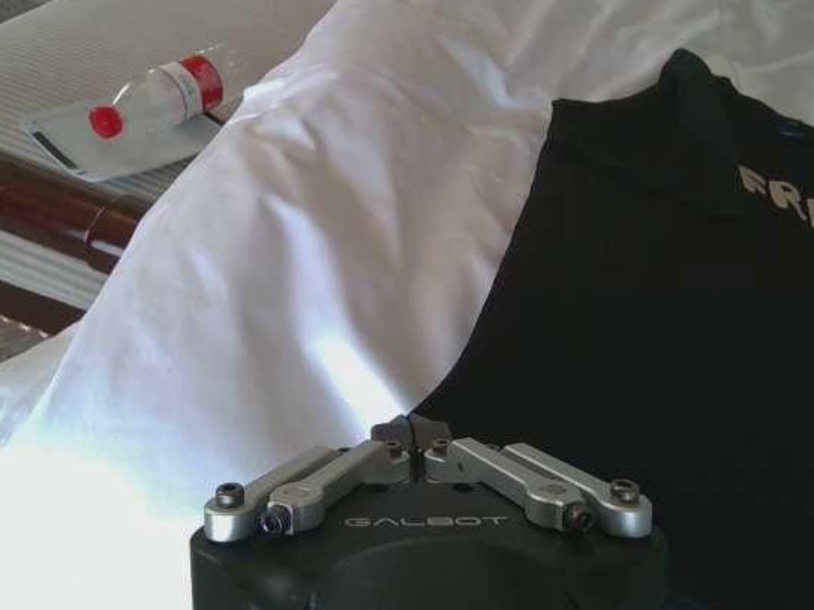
Query: Does the bottle at [165, 93] stretch wider than 4 cm?
Result: yep
Query: How far does the camera sit from the black T-shirt at [673, 319] (cm)?
Result: 39.4 cm
Query: Range to the bottle at [165, 93] (cm)?
Result: 65.0 cm
